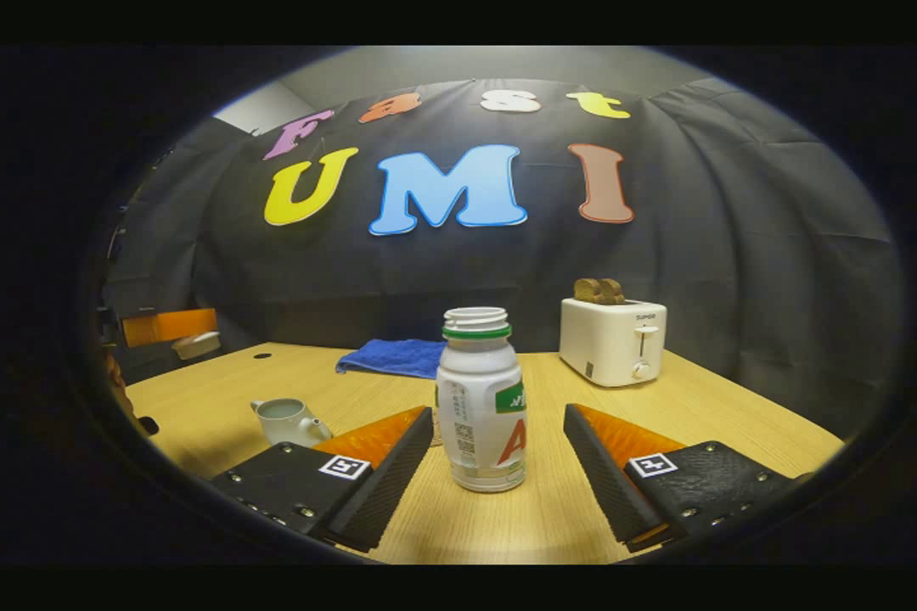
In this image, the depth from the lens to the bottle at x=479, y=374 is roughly 17.5 centimeters.
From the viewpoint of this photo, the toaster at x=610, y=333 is 40.6 centimeters away.
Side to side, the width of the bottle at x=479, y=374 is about 6.2 centimeters.
